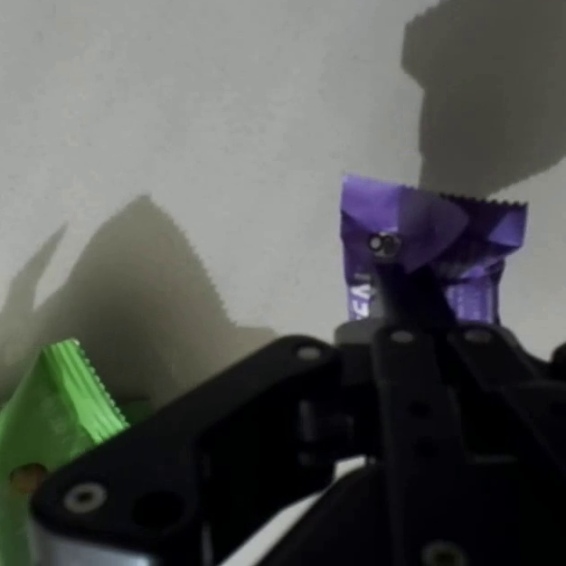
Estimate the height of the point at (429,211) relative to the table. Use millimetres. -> 39
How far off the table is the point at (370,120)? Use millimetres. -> 0
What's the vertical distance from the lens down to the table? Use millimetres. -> 192
